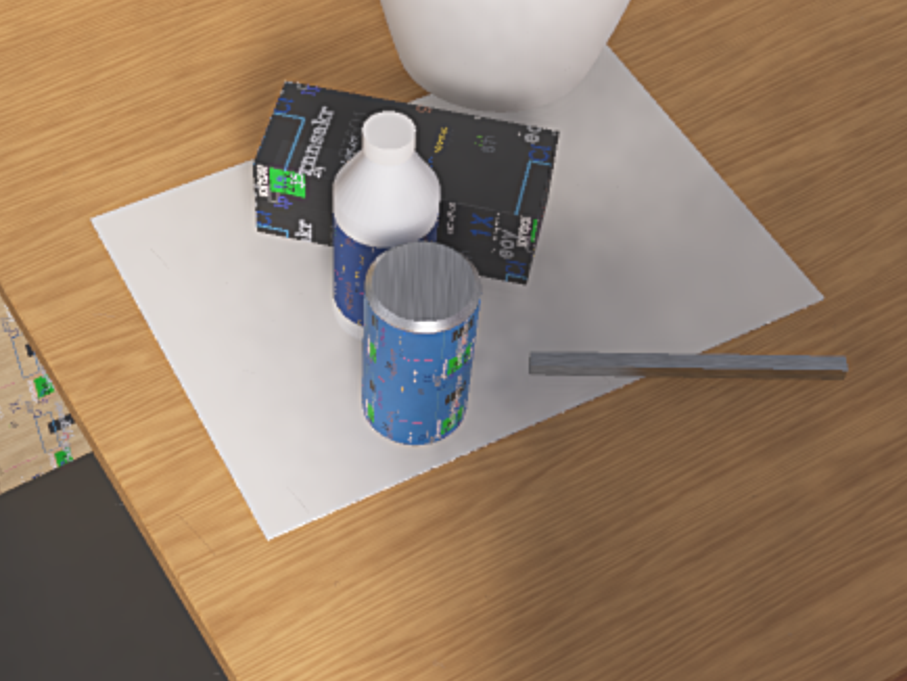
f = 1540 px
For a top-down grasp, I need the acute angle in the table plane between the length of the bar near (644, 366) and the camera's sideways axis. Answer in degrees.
1°
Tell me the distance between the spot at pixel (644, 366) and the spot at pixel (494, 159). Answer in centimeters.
16.5 cm
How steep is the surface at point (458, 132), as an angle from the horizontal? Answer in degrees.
0°
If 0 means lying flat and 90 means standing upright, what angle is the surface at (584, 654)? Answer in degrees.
0°
